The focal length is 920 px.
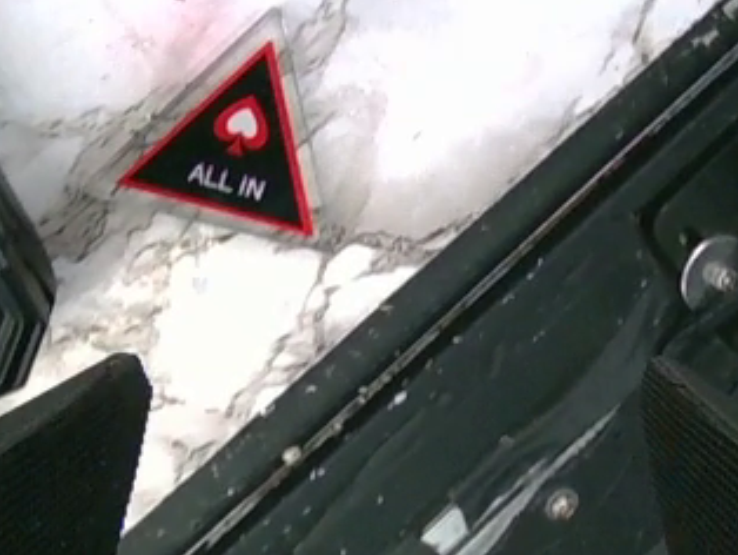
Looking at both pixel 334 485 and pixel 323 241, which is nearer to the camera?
pixel 323 241

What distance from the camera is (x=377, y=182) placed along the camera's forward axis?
10.85 inches

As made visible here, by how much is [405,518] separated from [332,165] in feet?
0.41

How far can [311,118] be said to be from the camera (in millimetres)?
265

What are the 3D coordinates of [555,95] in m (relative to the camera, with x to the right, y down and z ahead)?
(0.058, -0.056, 0.281)

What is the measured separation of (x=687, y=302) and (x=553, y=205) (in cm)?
5.9

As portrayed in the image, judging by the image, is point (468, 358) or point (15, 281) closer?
point (15, 281)

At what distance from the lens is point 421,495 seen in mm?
315

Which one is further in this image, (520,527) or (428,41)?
(520,527)

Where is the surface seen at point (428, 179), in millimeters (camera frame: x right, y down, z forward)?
(19, -30, 279)

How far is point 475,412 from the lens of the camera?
310mm

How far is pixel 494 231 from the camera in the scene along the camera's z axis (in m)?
0.29

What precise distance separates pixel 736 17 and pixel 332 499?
8.10 inches

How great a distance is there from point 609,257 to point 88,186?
6.51 inches

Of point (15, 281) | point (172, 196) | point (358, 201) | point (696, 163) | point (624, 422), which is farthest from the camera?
point (624, 422)

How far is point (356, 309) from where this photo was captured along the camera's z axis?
0.940 feet

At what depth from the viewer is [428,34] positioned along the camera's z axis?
26.6 centimetres

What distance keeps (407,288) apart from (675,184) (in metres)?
0.10

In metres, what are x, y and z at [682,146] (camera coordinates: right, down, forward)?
(0.104, -0.043, 0.297)

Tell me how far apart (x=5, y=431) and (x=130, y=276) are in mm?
156

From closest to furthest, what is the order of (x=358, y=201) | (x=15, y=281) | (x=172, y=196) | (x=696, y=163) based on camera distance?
1. (x=15, y=281)
2. (x=172, y=196)
3. (x=358, y=201)
4. (x=696, y=163)

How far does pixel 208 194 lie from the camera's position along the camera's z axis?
25.7 centimetres

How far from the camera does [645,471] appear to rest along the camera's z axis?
12.97 inches
